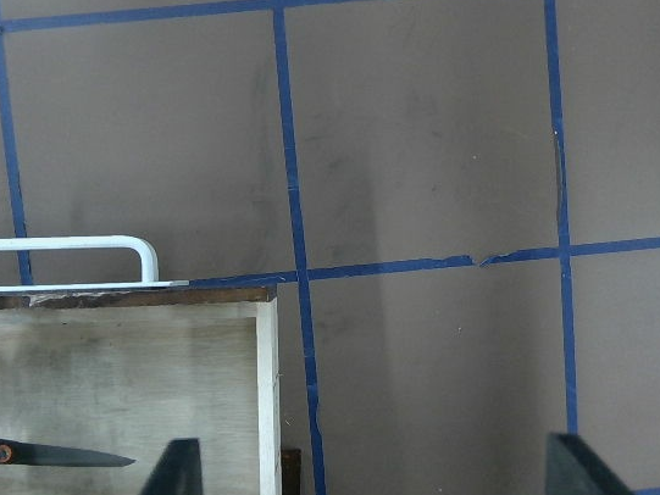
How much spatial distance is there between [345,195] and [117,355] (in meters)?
0.230

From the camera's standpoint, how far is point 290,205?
50.2 centimetres

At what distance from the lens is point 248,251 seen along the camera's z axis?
50.5 cm

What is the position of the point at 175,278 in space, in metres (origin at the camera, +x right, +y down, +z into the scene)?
(-0.139, 0.028, 0.506)

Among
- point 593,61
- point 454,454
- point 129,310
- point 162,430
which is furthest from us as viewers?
point 454,454

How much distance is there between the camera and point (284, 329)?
1.683ft

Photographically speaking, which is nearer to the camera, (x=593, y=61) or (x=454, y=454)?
(x=593, y=61)

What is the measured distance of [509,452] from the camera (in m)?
0.529

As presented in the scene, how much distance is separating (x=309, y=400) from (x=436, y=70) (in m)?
0.318

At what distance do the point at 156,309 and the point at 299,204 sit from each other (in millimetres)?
197

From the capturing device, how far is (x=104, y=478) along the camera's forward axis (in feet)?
1.271

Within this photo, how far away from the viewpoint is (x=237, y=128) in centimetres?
49.4

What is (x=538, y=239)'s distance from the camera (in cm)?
51.0

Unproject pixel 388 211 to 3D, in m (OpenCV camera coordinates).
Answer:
(0.052, -0.032, 0.504)

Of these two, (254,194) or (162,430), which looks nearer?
(162,430)

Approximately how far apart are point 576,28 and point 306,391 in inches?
15.92

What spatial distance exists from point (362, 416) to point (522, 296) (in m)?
0.183

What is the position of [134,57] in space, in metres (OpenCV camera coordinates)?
(-0.169, -0.164, 0.485)

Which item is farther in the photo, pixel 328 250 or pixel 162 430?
pixel 328 250

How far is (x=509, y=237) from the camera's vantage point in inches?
20.05

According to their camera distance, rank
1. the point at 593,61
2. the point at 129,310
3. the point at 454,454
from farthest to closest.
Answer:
1. the point at 454,454
2. the point at 593,61
3. the point at 129,310

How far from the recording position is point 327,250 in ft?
1.662

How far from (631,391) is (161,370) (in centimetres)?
42.2
